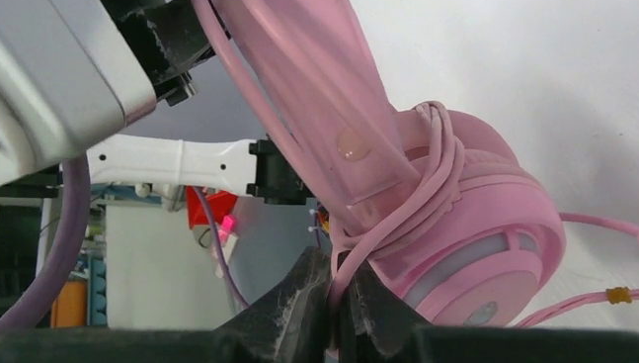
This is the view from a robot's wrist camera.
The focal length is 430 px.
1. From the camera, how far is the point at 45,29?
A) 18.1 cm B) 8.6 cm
B
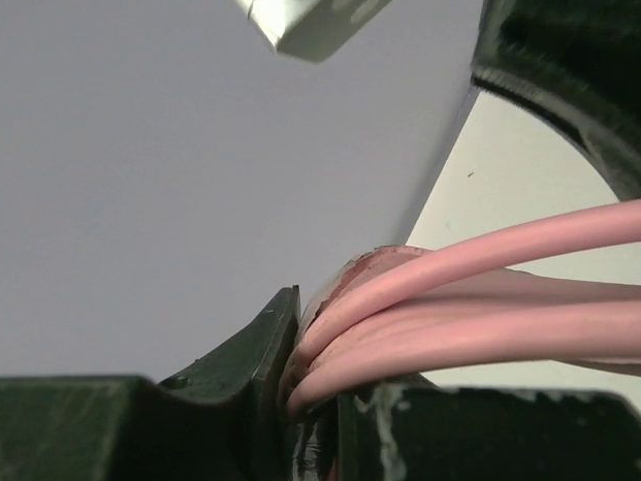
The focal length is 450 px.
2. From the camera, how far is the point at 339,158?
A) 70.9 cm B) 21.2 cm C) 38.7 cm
A
